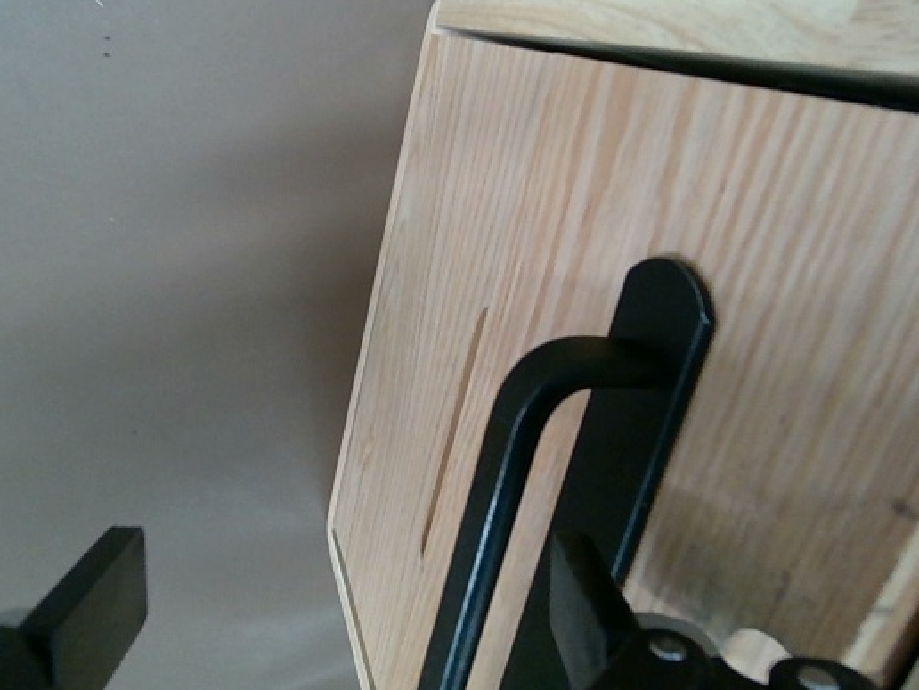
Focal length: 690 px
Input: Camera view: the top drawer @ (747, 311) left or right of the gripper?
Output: right
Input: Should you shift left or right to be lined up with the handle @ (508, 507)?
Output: right
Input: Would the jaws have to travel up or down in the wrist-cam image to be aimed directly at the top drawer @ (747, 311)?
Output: up
